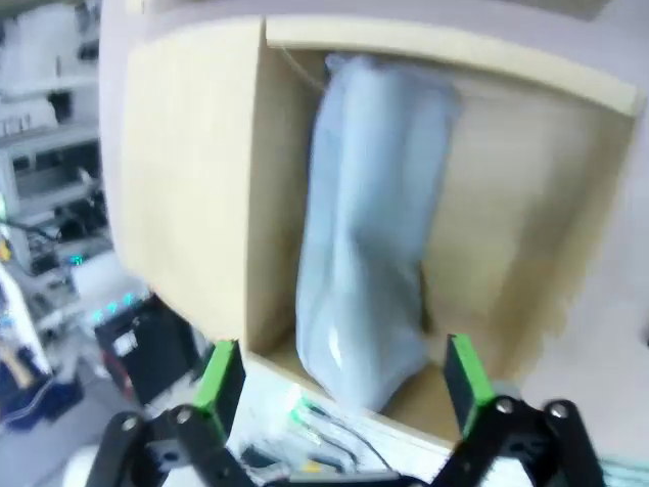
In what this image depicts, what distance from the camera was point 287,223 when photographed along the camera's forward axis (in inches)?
10.27

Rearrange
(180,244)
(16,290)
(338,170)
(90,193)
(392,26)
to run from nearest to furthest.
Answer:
(392,26) < (338,170) < (180,244) < (16,290) < (90,193)

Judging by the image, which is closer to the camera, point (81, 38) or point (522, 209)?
point (522, 209)

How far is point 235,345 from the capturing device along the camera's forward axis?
0.444 ft

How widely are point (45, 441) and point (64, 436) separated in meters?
0.21

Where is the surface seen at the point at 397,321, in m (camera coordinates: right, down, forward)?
(0.046, 0.049, 0.228)

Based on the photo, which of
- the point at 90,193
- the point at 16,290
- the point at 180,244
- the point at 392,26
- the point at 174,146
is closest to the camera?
the point at 392,26

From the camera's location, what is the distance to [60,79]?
140.1 centimetres

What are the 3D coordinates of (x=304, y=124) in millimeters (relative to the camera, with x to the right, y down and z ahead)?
(-13, -78, 234)

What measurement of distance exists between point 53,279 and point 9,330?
0.58 meters

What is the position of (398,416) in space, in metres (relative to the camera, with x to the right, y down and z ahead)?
(0.052, 0.121, 0.237)

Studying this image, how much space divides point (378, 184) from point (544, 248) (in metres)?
0.13

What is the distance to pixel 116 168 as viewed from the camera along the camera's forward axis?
1.361ft

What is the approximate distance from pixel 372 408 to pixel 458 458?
0.16 meters

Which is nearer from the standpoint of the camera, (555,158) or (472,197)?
(555,158)

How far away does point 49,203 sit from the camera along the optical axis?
58.23 inches

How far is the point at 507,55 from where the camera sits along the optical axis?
0.13 meters

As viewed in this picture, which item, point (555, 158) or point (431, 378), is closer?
point (555, 158)

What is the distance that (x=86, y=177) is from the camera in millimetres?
1709

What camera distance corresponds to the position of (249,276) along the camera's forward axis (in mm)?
251

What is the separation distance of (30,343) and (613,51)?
2.34 metres

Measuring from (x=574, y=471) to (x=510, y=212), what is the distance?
19.3 centimetres

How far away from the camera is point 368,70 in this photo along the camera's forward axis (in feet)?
0.55
